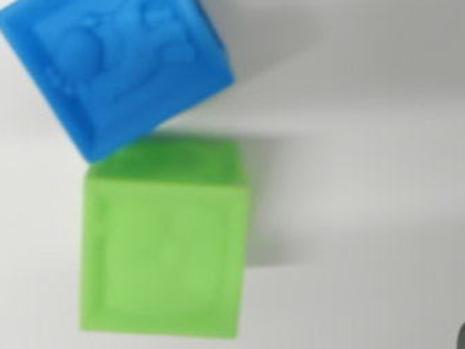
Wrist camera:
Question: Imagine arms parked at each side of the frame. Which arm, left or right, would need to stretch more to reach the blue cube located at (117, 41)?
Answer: Right.

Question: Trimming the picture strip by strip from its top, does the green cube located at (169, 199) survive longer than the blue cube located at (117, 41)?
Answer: Yes.

